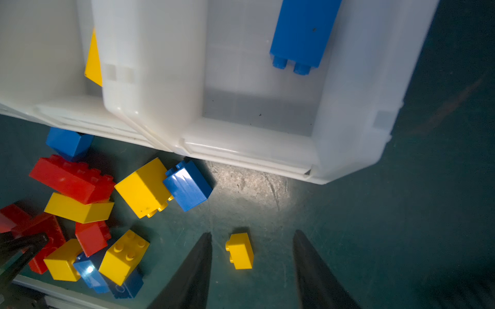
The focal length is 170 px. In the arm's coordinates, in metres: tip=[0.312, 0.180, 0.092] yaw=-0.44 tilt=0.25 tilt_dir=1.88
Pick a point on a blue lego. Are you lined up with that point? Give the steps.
Blue lego: pixel (306, 17)
Going straight down, the gripper lands at: (260, 174)
Error right in the picture ~ 0.029 m
Error up in the picture ~ 0.113 m
Picture right, in the arm's axes = (cos(yaw), sin(yaw)) = (cos(-0.44), sin(-0.44)) = (0.905, -0.426)
Picture up, in the arm's axes = (-sin(yaw), cos(yaw)) = (0.426, 0.905)
Move = error right * picture right + error up * picture up = 0.029 * (0.905, -0.426) + 0.113 * (0.426, 0.905) = (0.074, 0.090) m
Goal = tip + move = (0.312, 0.180) + (0.074, 0.090) = (0.386, 0.270) m
Length of the move = sqrt(0.074**2 + 0.090**2) = 0.117 m
Lined up (within 0.02 m)? 0.117 >= 0.02, so no
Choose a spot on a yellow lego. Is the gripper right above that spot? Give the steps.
Yellow lego: pixel (141, 189)
Going straight down, the gripper lands at: (260, 174)
Error right in the picture ~ -0.108 m
Error up in the picture ~ -0.008 m
Picture right, in the arm's axes = (cos(yaw), sin(yaw)) = (cos(-0.44), sin(-0.44)) = (0.905, -0.426)
Picture up, in the arm's axes = (-sin(yaw), cos(yaw)) = (0.426, 0.905)
Move = error right * picture right + error up * picture up = -0.108 * (0.905, -0.426) + (-0.008) * (0.426, 0.905) = (-0.101, 0.039) m
Goal = tip + move = (0.312, 0.180) + (-0.101, 0.039) = (0.211, 0.219) m
Length of the move = sqrt((-0.101)**2 + 0.039**2) = 0.108 m
Lined up (within 0.02 m)? 0.108 >= 0.02, so no
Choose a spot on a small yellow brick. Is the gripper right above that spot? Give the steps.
Small yellow brick: pixel (62, 206)
Going straight down, the gripper lands at: (260, 174)
Error right in the picture ~ -0.206 m
Error up in the picture ~ -0.035 m
Picture right, in the arm's axes = (cos(yaw), sin(yaw)) = (cos(-0.44), sin(-0.44)) = (0.905, -0.426)
Picture up, in the arm's axes = (-sin(yaw), cos(yaw)) = (0.426, 0.905)
Move = error right * picture right + error up * picture up = -0.206 * (0.905, -0.426) + (-0.035) * (0.426, 0.905) = (-0.201, 0.056) m
Goal = tip + move = (0.312, 0.180) + (-0.201, 0.056) = (0.111, 0.236) m
Length of the move = sqrt((-0.201)**2 + 0.056**2) = 0.209 m
Lined up (within 0.02 m)? 0.209 >= 0.02, so no
